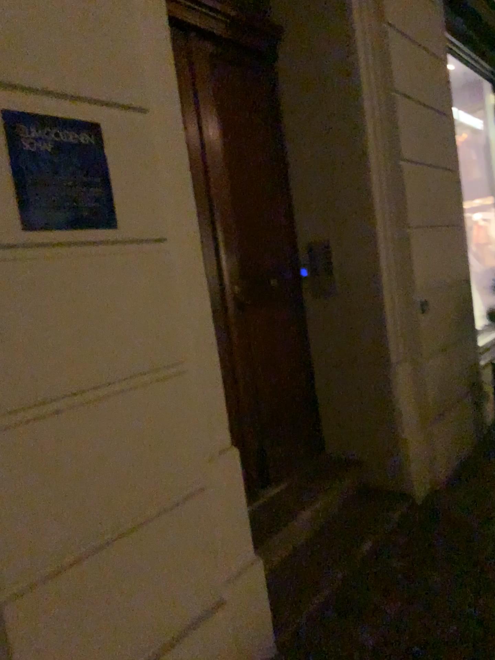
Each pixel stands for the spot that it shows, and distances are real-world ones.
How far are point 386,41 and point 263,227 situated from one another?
50.4 inches

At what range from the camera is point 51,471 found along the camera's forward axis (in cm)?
133

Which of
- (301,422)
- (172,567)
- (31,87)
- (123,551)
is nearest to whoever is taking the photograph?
(31,87)

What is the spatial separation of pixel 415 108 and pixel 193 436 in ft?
8.89

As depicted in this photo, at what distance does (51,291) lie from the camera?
4.43ft

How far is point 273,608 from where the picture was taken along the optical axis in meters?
2.14

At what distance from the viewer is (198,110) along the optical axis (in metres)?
2.75

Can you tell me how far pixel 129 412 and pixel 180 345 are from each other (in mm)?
309

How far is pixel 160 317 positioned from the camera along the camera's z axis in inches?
65.2

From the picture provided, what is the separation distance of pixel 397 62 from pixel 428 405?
2.06 m

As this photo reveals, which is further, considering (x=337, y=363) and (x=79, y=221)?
(x=337, y=363)

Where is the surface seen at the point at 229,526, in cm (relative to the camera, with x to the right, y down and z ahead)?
(-6, 71, 192)

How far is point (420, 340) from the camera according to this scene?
3.35 m

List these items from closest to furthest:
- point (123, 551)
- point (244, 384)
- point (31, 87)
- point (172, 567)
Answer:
point (31, 87)
point (123, 551)
point (172, 567)
point (244, 384)

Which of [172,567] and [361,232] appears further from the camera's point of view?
[361,232]

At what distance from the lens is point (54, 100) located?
4.56 feet

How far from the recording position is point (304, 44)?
3.08 meters

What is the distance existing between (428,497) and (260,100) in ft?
8.09

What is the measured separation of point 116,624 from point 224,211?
6.53ft

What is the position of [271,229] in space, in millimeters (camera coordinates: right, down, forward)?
(142, -544, 3223)

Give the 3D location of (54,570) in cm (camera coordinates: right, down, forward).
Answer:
(-46, 59, 132)

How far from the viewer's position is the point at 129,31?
1.64 m
